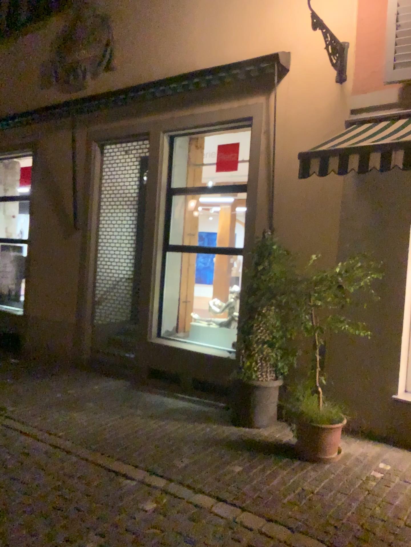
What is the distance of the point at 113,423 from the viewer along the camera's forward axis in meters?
4.89

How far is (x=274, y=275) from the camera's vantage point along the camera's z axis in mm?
4434

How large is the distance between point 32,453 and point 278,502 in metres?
2.23

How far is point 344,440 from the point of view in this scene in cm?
476

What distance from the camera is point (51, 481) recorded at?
3.64 m

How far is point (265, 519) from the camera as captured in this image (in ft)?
10.6

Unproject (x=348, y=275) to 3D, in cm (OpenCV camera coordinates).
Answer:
(123, 7, 393)

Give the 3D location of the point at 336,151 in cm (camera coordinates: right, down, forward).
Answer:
(109, -96, 383)

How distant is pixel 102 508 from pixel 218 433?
62.0 inches

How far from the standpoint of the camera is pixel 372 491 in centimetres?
359

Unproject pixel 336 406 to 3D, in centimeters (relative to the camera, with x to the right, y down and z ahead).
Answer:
(123, 130, 432)

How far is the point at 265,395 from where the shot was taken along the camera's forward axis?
167 inches

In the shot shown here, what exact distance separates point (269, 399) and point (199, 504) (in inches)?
46.7

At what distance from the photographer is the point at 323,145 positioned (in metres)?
4.04

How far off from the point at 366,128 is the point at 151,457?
357 cm

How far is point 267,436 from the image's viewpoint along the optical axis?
14.2ft
